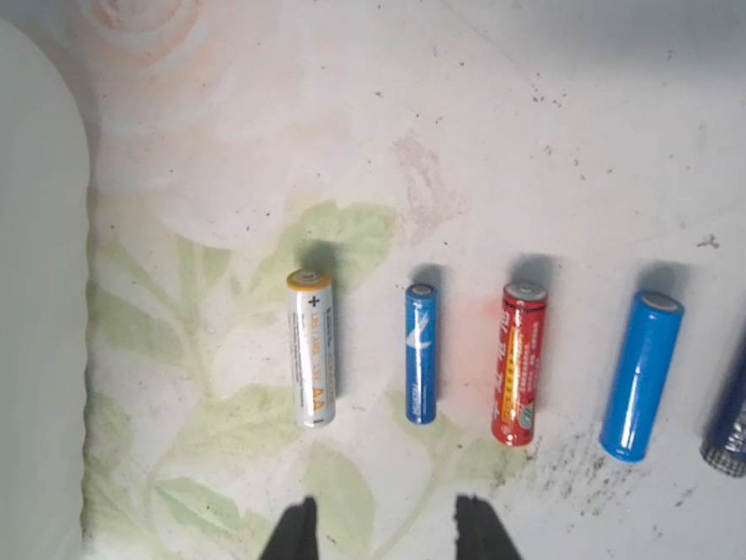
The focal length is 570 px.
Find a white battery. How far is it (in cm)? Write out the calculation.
Location: (311, 313)
Opposite edges: (309, 270), (318, 426)
Apparent span = sqrt((318 - 309)^2 + (426 - 270)^2) = 156 px
Actual span: about 5.0 cm
Depth = focal length * actual span / apparent span = 570 * 5.0 / 156 = 18.3 cm
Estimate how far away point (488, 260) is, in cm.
17.9
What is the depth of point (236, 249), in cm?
19.0
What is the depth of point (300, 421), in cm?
19.3
